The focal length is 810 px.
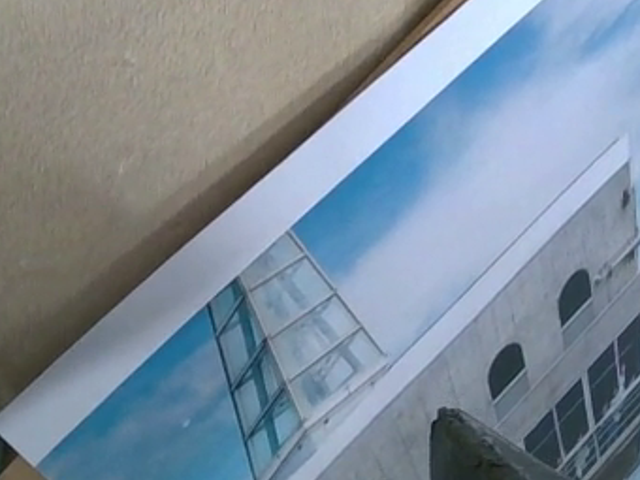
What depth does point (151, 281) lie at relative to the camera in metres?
0.154

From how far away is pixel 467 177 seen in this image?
0.207 metres

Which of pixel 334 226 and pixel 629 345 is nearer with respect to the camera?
pixel 334 226

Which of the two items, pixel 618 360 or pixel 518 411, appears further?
pixel 618 360

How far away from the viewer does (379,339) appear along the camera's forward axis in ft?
0.673

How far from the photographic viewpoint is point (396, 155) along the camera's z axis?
0.186 metres

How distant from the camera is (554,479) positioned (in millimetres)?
107

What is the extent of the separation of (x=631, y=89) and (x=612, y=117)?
1.0 cm

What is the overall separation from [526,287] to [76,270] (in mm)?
144

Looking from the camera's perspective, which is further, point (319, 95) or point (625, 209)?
point (625, 209)

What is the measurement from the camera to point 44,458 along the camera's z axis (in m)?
0.149

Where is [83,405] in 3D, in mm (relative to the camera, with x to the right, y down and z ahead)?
(-46, 32, 152)

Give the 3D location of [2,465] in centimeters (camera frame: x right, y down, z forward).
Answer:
(-5.8, 4.2, 14.2)

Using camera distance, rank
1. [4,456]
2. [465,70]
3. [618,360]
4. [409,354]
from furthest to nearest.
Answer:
1. [618,360]
2. [409,354]
3. [465,70]
4. [4,456]

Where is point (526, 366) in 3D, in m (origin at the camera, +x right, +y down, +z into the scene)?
(0.065, 0.040, 0.260)

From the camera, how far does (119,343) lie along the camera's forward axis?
0.503ft

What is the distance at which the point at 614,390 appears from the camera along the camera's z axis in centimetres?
31.2

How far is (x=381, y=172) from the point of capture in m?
0.185

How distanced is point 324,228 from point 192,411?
49mm

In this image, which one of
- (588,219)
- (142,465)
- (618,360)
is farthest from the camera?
(618,360)

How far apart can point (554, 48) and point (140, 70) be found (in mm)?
116

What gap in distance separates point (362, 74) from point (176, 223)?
52mm
